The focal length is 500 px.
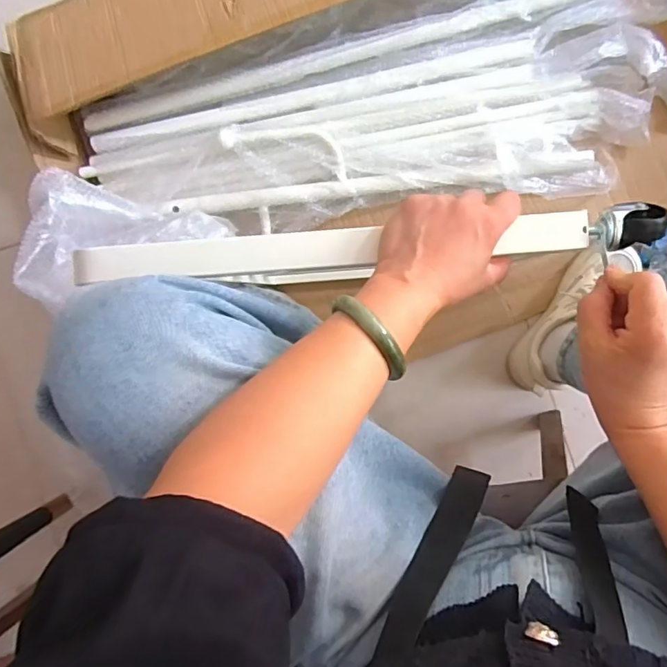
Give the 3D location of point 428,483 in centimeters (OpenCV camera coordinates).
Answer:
(8.1, 12.4, 42.3)

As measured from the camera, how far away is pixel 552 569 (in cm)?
34.3

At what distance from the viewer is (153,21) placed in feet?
2.199

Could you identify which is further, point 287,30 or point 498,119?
point 287,30

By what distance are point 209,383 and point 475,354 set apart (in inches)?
20.58

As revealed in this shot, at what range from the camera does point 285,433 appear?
0.907ft

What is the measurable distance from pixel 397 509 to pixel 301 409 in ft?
0.524

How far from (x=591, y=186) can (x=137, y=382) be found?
2.095 ft

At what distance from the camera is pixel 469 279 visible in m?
0.361

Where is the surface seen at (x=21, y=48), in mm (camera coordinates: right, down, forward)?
(-422, -391, 710)

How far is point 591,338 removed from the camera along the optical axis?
0.338 meters

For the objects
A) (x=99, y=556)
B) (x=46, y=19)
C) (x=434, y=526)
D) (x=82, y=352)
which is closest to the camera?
(x=99, y=556)

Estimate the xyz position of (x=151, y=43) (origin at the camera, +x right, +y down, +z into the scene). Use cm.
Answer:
(-23.8, -38.3, 66.5)

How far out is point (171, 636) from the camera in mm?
196

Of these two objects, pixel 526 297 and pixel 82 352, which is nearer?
pixel 82 352

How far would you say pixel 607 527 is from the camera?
382 mm

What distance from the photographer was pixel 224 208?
746mm

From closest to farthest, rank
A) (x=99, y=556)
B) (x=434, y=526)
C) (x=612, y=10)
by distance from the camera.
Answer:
(x=99, y=556), (x=434, y=526), (x=612, y=10)

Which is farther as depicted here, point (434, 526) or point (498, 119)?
point (498, 119)

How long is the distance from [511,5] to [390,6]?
175 mm

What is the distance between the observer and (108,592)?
0.206 meters

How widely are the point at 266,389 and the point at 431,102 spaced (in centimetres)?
54.6

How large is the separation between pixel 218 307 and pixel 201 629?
197 mm
